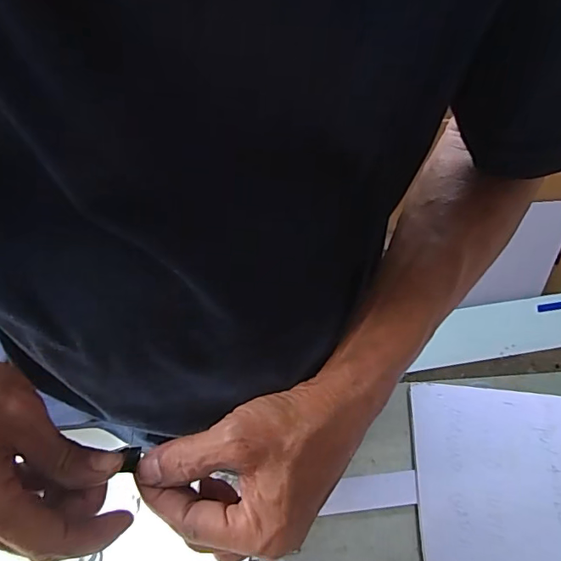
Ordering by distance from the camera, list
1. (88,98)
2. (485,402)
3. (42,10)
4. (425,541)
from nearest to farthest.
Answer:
(42,10)
(88,98)
(425,541)
(485,402)

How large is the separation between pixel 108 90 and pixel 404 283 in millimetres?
190

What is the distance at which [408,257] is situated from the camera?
31.0 centimetres

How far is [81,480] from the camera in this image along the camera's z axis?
0.772 ft

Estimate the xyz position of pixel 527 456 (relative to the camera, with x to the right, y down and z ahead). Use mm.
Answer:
(228, 163, 438)

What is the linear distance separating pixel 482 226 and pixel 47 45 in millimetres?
247

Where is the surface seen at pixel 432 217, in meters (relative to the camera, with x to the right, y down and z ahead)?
(0.099, -0.040, 0.323)

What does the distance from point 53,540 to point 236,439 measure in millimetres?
94

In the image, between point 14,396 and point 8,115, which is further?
point 14,396

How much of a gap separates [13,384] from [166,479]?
0.091 m

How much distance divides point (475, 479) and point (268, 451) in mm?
281

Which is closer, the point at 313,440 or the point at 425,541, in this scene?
the point at 313,440

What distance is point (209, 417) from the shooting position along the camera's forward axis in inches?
12.90

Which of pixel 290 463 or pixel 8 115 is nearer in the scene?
pixel 8 115

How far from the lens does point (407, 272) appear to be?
30.0 cm

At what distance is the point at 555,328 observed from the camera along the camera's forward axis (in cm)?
143.1

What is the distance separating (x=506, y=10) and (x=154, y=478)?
0.900 ft

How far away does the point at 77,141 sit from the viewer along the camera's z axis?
0.659 ft

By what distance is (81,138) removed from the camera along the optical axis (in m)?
0.200

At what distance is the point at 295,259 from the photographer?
0.849ft

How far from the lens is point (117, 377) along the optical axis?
281 millimetres

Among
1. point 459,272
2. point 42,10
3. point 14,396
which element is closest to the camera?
point 42,10

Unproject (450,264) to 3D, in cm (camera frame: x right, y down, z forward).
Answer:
(10.1, -0.9, 29.5)
